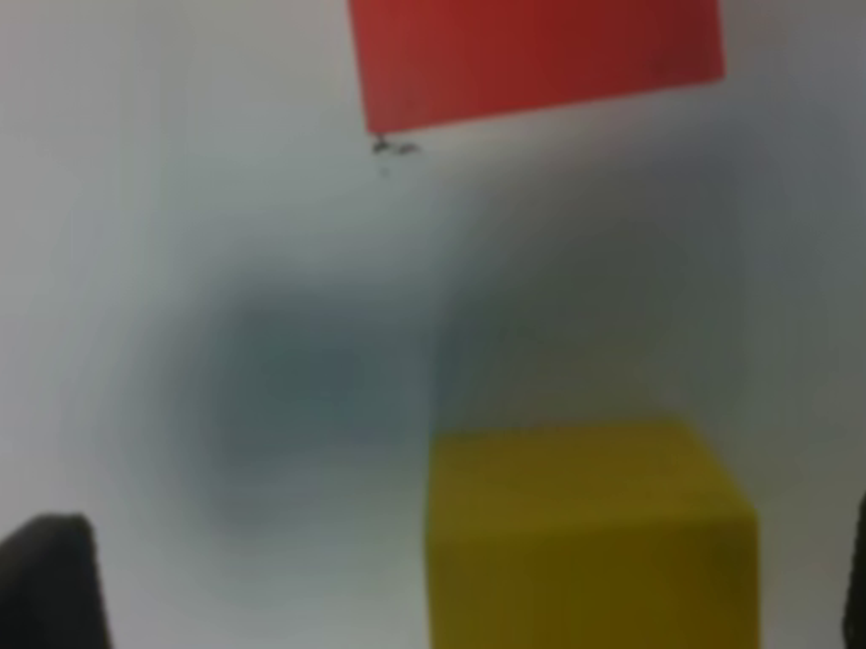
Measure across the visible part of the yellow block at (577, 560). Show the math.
Real size ≈ 3.9 cm
Edges: (427, 560), (756, 560)
Size in pixels = 756 - 427 = 329 px
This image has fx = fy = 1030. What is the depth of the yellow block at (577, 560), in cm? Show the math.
Depth = focal length · real size / size in pixels = 1030 · 3.9 / 329 = 12.2 cm
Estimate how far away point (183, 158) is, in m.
0.16
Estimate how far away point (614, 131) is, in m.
0.15
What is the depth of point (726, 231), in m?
0.16
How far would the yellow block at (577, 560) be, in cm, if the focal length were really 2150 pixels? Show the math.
Depth = focal length · real size / size in pixels = 2150 · 3.9 / 329 = 25.5 cm
